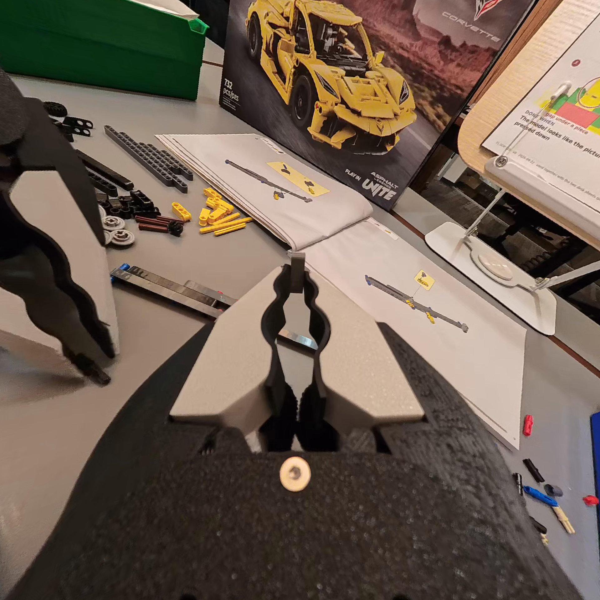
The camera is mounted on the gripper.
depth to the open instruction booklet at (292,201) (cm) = 34.0
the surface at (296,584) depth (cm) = 3.7
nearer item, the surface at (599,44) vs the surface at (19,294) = surface at (19,294)
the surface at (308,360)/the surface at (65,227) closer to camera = surface at (65,227)
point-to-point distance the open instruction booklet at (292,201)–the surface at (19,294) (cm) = 27.8
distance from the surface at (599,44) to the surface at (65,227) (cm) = 50.7
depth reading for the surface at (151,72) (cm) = 38.9
